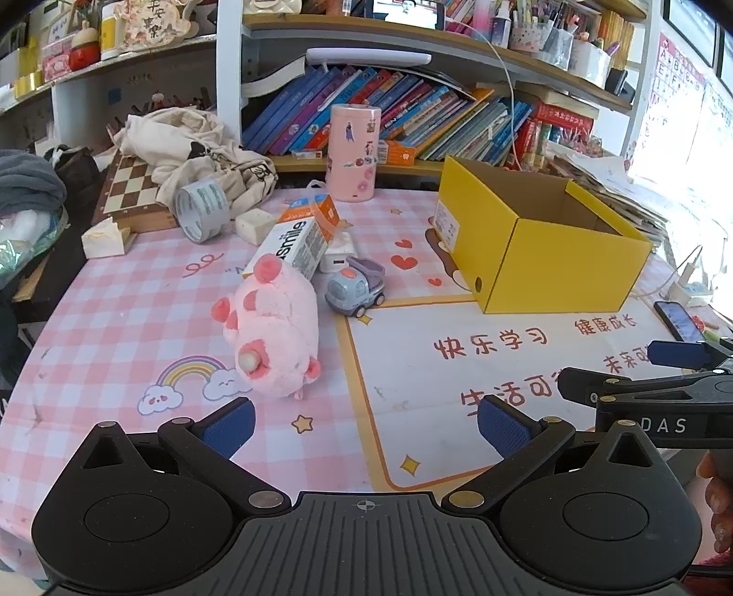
distance from camera to pixel (384, 167): 62.3 cm
farther from lens, the crumpled cloth bag at (192, 146) or the grey toy truck at (358, 286): the crumpled cloth bag
the pink plush pig at (272, 330) camera range: 23.1 cm
depth to the chessboard at (133, 188): 41.8 cm
the white-orange toothpaste box at (298, 239) camera distance: 33.2 cm
distance from the grey toy truck at (358, 286) to the pink plush pig at (272, 330): 11.6 cm
depth reading for the open yellow cardboard box at (541, 247): 30.5 cm
